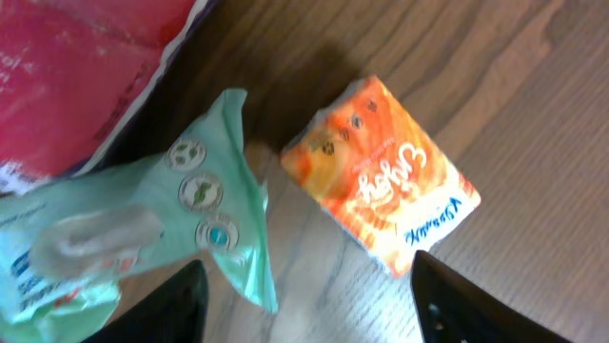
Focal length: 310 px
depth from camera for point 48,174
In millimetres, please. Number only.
93

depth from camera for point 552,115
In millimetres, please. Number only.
162

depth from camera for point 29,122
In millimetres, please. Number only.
86

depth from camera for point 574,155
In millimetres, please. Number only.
167

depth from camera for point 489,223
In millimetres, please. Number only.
167

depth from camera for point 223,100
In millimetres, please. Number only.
113

